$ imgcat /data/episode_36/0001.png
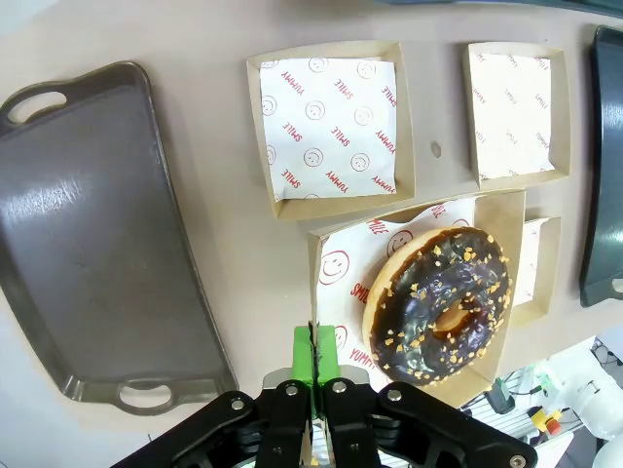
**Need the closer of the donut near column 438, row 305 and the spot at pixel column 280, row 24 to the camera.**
Of the donut near column 438, row 305 and the spot at pixel column 280, row 24, the camera is closer to the donut near column 438, row 305.

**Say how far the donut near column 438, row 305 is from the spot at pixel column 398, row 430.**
Measured point to point, the donut near column 438, row 305 and the spot at pixel column 398, row 430 are 75mm apart.

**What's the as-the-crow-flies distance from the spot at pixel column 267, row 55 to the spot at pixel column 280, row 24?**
The distance of the spot at pixel column 267, row 55 from the spot at pixel column 280, row 24 is about 33mm.

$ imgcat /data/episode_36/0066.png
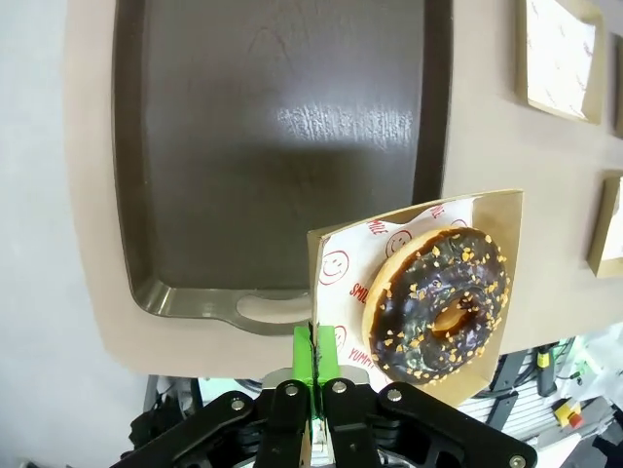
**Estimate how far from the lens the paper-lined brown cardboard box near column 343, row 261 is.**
The camera is separated from the paper-lined brown cardboard box near column 343, row 261 by 143mm.

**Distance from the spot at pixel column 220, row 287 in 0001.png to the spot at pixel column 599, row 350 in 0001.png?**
The segment joining the spot at pixel column 599, row 350 in 0001.png and the spot at pixel column 220, row 287 in 0001.png has a length of 2650mm.

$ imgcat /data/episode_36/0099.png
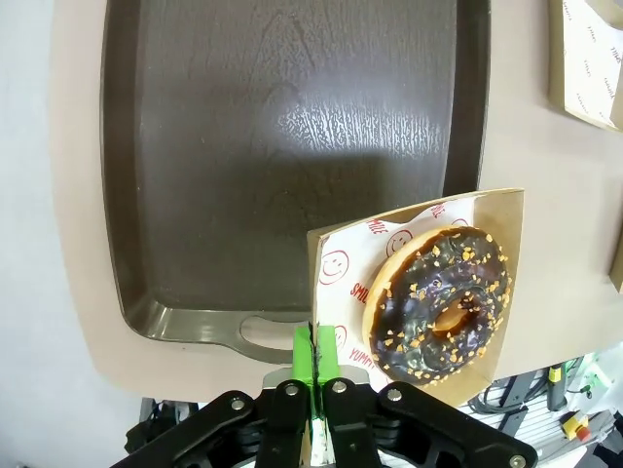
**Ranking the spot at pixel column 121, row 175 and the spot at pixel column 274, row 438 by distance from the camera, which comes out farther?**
Between the spot at pixel column 121, row 175 and the spot at pixel column 274, row 438, the greater distance from the camera belongs to the spot at pixel column 121, row 175.

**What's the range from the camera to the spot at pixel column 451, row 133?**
The range from the camera to the spot at pixel column 451, row 133 is 265mm.

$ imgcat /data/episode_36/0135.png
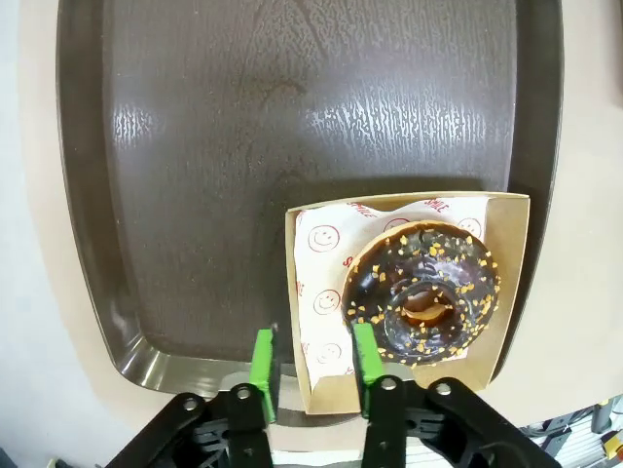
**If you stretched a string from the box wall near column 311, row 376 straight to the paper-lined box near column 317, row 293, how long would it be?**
The real-world distance between the box wall near column 311, row 376 and the paper-lined box near column 317, row 293 is approximately 60mm.

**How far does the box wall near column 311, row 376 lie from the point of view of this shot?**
The box wall near column 311, row 376 appears at a camera distance of 210mm.

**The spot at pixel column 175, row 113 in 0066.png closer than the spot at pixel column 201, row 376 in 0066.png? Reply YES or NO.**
YES

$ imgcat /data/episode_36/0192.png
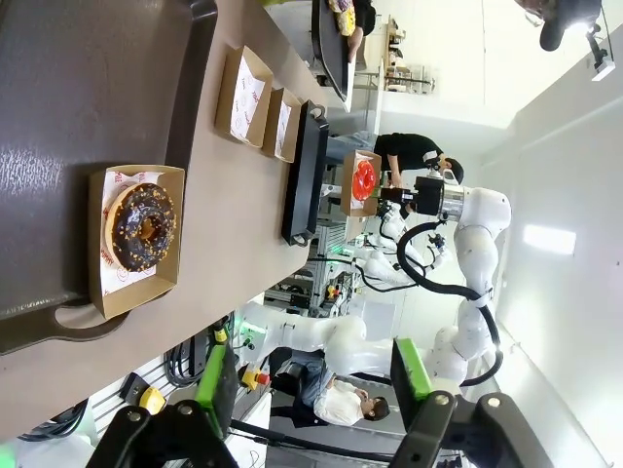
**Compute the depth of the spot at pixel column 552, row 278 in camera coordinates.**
The camera is separated from the spot at pixel column 552, row 278 by 2593mm.

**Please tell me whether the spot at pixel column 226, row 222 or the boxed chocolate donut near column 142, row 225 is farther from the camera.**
Seen from the camera, of the spot at pixel column 226, row 222 and the boxed chocolate donut near column 142, row 225 the further one is the spot at pixel column 226, row 222.

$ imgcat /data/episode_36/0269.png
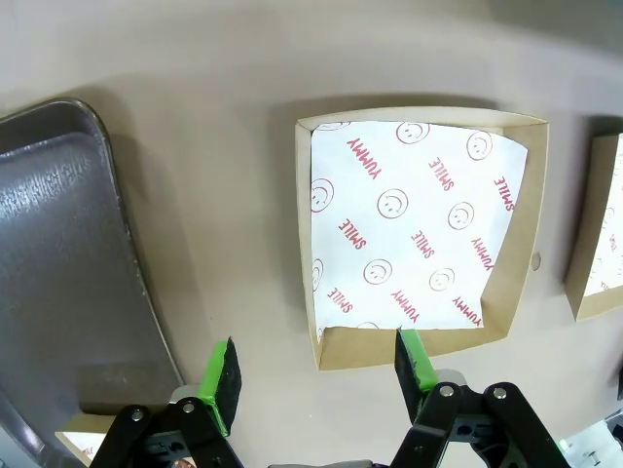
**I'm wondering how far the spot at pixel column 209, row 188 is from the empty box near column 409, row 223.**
The segment joining the empty box near column 409, row 223 and the spot at pixel column 209, row 188 has a length of 112mm.

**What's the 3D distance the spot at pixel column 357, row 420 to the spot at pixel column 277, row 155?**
The estimated distance from the spot at pixel column 277, row 155 to the spot at pixel column 357, row 420 is 226mm.

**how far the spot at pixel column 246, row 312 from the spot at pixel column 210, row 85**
The 3D distance between the spot at pixel column 246, row 312 and the spot at pixel column 210, row 85 comes to 134mm.

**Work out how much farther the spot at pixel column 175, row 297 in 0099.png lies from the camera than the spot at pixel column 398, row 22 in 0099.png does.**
The spot at pixel column 175, row 297 in 0099.png is more remote from the camera than the spot at pixel column 398, row 22 in 0099.png by 58mm.

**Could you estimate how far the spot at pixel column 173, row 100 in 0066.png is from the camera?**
Looking through the camera, the spot at pixel column 173, row 100 in 0066.png is about 272mm away.

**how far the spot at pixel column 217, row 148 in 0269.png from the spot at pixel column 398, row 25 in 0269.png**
Measured in 3D, the distance from the spot at pixel column 217, row 148 in 0269.png to the spot at pixel column 398, row 25 in 0269.png is 112mm.

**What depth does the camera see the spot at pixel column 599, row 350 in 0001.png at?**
Relative to the camera, the spot at pixel column 599, row 350 in 0001.png sits at a depth of 1782mm.

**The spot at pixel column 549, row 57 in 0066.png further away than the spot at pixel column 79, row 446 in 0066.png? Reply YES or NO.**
NO

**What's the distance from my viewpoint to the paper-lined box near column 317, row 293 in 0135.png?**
The scene depth at the paper-lined box near column 317, row 293 in 0135.png is 189mm.

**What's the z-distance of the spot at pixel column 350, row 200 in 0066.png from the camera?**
The spot at pixel column 350, row 200 in 0066.png sits 321mm from the camera.

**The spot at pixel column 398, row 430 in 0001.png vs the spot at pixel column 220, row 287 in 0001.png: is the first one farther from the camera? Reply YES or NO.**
NO

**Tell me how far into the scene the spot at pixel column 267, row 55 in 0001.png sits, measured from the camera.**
From the lens, the spot at pixel column 267, row 55 in 0001.png is about 274mm away.

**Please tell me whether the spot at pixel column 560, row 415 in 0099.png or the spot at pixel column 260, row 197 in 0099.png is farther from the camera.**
When the spot at pixel column 560, row 415 in 0099.png and the spot at pixel column 260, row 197 in 0099.png are compared by camera distance, the farther is the spot at pixel column 560, row 415 in 0099.png.

